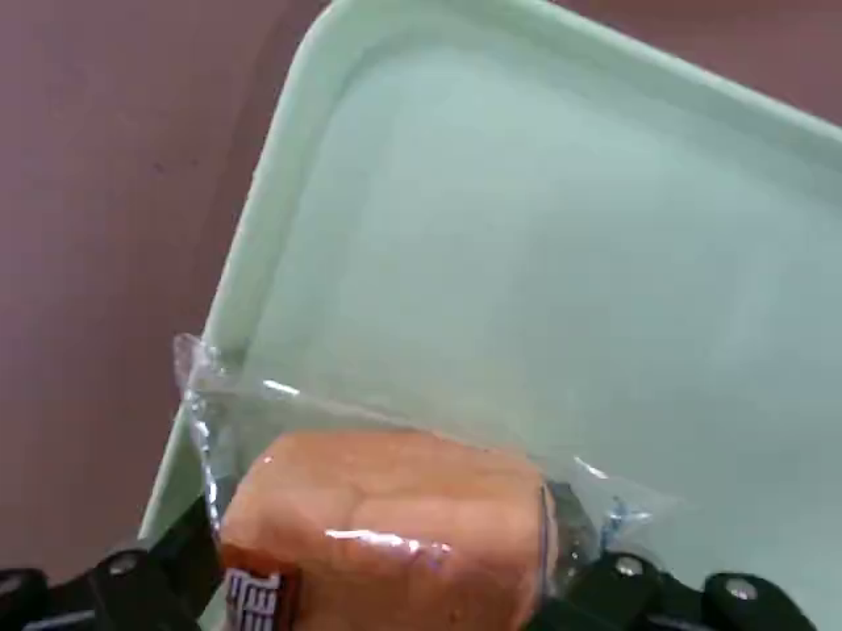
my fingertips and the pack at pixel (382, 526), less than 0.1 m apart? Yes
